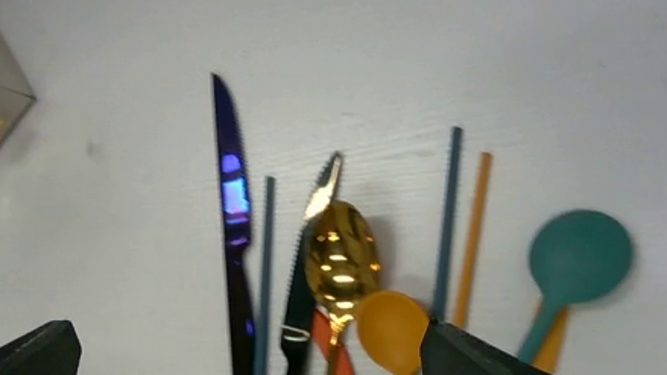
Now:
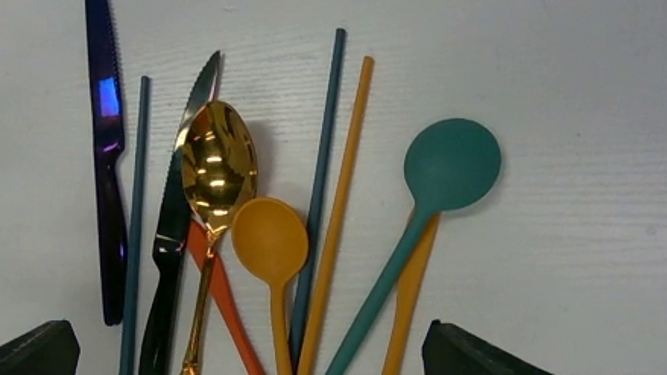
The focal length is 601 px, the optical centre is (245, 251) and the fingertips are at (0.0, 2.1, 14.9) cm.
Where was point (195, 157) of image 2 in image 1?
[319, 255]
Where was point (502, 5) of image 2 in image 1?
[624, 96]
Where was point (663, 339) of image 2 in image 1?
out of view
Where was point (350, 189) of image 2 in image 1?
[473, 282]
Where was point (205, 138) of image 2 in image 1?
[329, 238]
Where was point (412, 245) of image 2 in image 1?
[541, 337]
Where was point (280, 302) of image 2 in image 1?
out of view
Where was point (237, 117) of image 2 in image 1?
[359, 216]
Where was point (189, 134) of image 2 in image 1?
[313, 233]
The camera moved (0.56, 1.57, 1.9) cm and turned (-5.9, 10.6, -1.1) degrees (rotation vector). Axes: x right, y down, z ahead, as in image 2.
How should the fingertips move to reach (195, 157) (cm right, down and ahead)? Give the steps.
Match in image 1: (319, 255)
Lens distortion: small
Corrected for the turn = (319, 255) rotated by (5.9, -10.6, 1.1) degrees = (208, 193)
Parallax in y = 193 - 157 = 36 px
Pixels from centre = 193 - 251 = -58 px
Depth = (focal length × move down - pixels from centre × move ahead) / parallax = (601 × 1.57 - (-58) × 1.9) / 36 = (943.57 - (-110.2)) / 36 = 1053.77 / 36 = 29.3 cm
Right of the camera = (x - centre x) × depth / focal length = (195 - 245) × 29.3 / 601 = -2.4 cm
Down from the camera = (y - centre y) × depth / focal length = (157 - 251) × 29.3 / 601 = -4.6 cm
From the fingertips = (right, down, depth) - fingertips = (-2.4, -4.6, 29.3) - (0.0, 2.1, 14.9) = (-2.4, -6.7, 14.4) cm
Would closing now pinch that exact spot? no
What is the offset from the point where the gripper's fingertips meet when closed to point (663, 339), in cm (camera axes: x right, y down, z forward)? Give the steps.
Match in image 1: out of view, so can't triangulate
Depth ≈ 24.9 cm
Right of the camera ≈ 17.6 cm
Down from the camera ≈ 3.7 cm
From the fingertips = (right, down, depth) - fingertips = (17.6, 3.7, 24.9) - (0.0, 2.1, 14.9) = (17.6, 1.6, 10.0) cm
Would closing now pinch that exact spot? no
